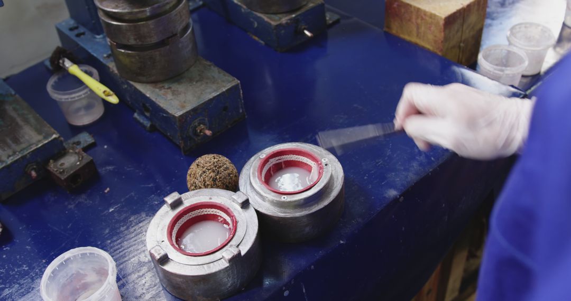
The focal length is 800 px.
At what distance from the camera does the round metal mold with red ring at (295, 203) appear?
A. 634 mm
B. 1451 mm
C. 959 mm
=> C. 959 mm
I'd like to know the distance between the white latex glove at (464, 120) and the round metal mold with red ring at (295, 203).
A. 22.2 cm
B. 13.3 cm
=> A. 22.2 cm
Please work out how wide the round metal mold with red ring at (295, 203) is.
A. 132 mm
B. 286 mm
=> A. 132 mm
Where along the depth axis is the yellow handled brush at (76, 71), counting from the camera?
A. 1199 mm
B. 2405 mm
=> A. 1199 mm
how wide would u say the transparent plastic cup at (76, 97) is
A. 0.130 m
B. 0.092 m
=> B. 0.092 m
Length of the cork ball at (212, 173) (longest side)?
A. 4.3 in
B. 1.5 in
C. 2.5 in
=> C. 2.5 in
